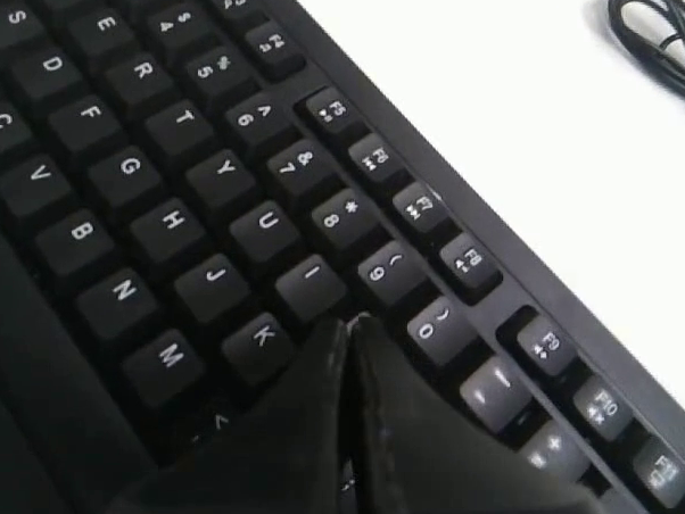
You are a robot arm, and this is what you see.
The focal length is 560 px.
- the point at [379, 428] z distance from camera: 7.4 cm
- sensor-to-point at [469, 401] distance: 13.6 cm
- the point at [175, 249] depth from viewpoint: 13.9 cm
- range to the point at [397, 155]: 16.1 cm
- camera range to the point at [594, 266]: 18.6 cm
